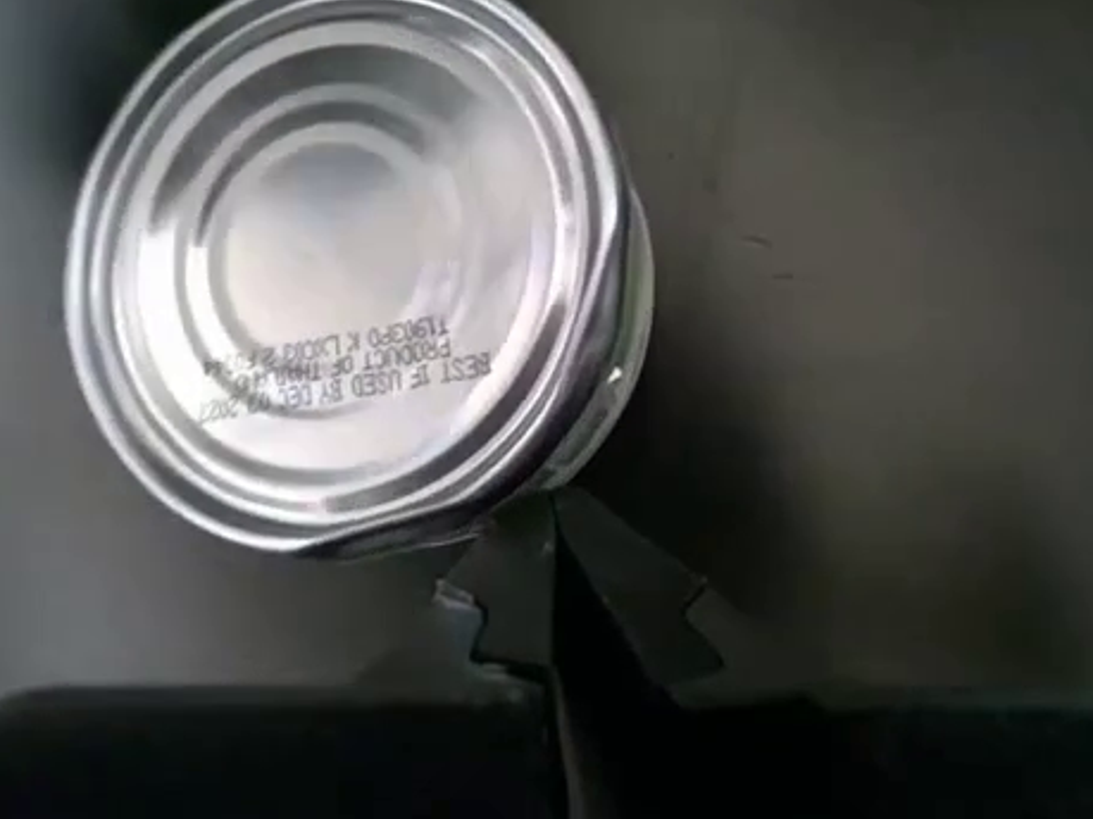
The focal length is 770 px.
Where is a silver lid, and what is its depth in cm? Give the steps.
Position in the image: (353, 208)
Opposite edges: (70, 259), (617, 259)
Span in pixels = 617 − 70 = 547 px
Real span ≈ 7.8 cm
Distance from the camera = focal length × real span ÷ span in pixels = 770 × 7.8 ÷ 547 = 11.0 cm
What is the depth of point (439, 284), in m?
0.102
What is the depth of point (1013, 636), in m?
0.118
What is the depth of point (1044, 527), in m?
0.117
